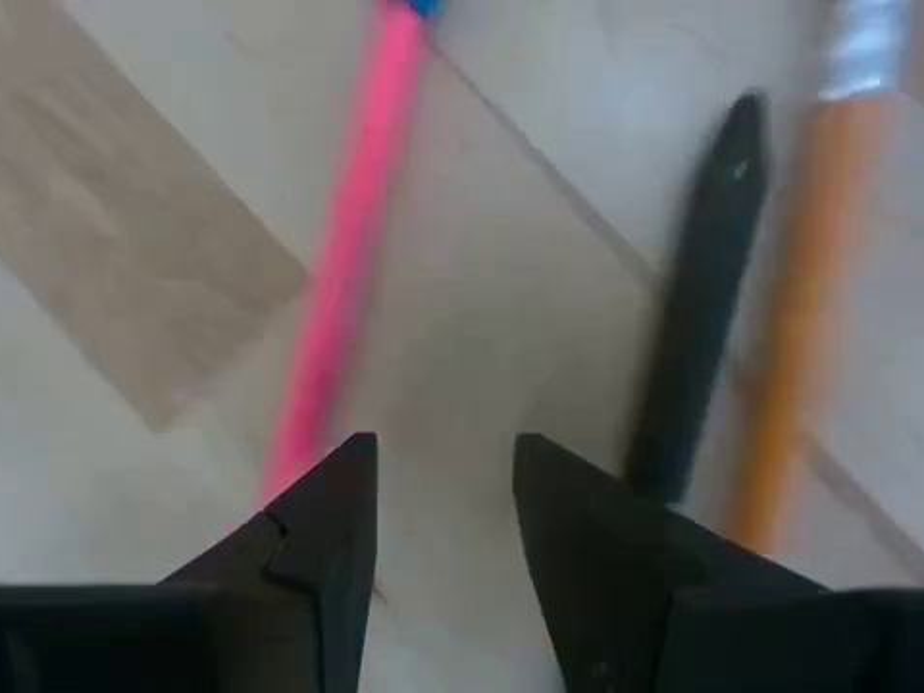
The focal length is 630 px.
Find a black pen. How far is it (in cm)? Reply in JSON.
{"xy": [701, 289], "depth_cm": 10.2}
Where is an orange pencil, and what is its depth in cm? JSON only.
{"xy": [813, 289], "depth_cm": 9.9}
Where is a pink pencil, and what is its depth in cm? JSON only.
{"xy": [341, 230], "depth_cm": 11.3}
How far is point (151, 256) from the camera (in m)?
0.12
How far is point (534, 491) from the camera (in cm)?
9.3
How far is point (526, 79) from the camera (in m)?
0.10
